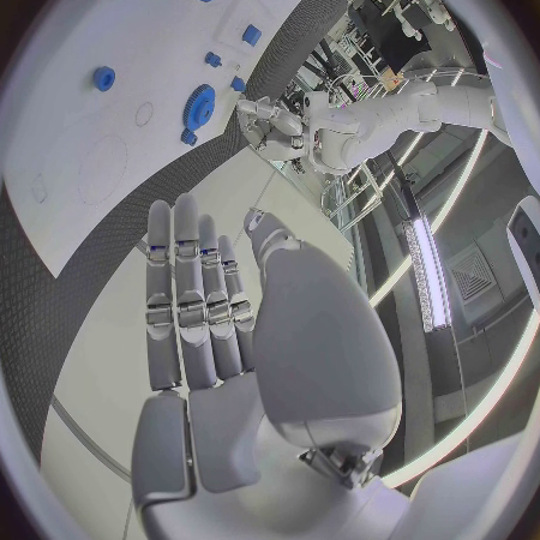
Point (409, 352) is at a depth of 5 ft.
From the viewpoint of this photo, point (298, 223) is 5 ft away.
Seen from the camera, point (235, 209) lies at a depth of 4 ft.
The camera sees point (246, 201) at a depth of 4 ft.
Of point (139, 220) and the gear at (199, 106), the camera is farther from point (139, 220).
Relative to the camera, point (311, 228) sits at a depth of 5 ft.
